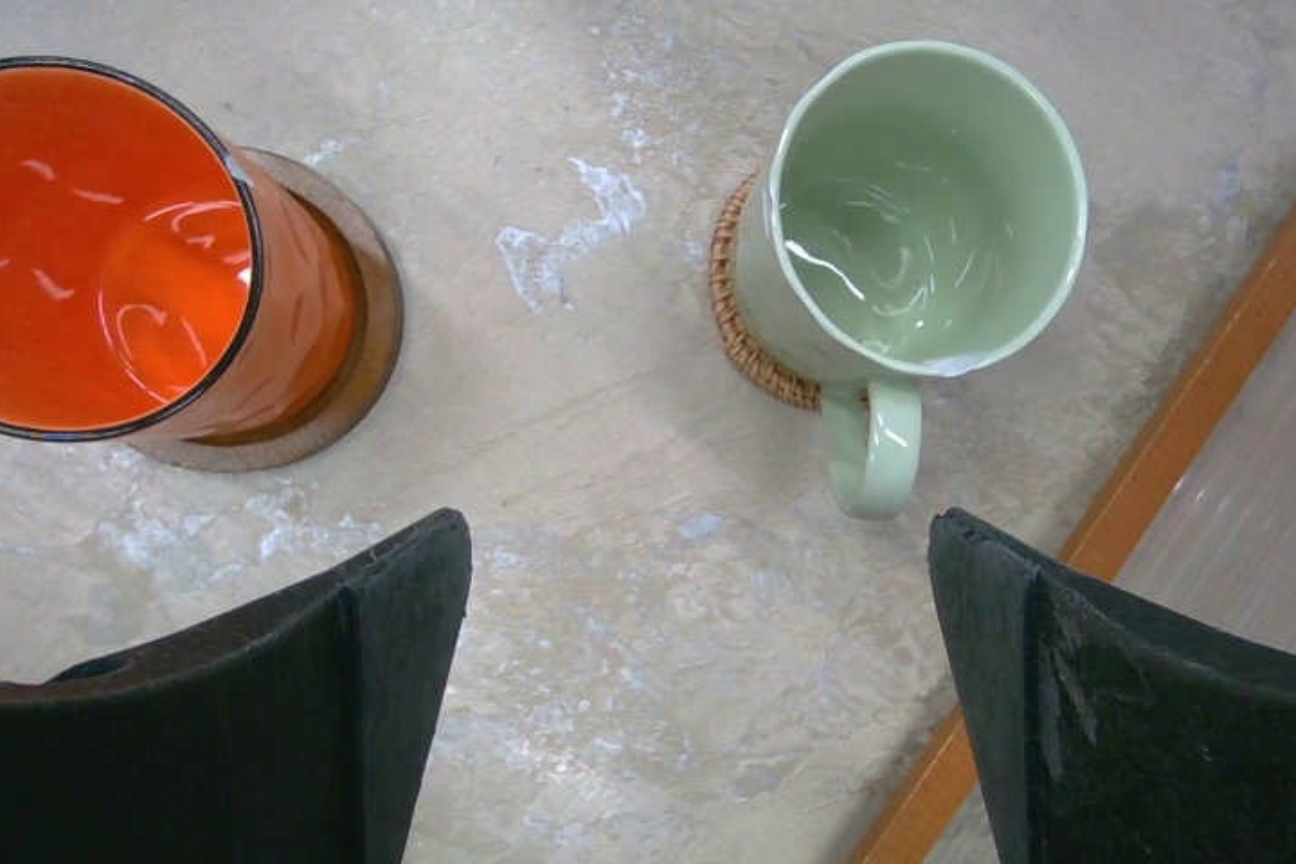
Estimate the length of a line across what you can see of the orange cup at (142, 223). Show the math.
Actual size: about 8.2 cm
Edge pixels: (142, 81), (142, 438)
Apparent size = 438 - 81 = 357 px
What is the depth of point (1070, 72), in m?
0.31
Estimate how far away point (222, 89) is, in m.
0.27
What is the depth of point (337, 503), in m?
0.27
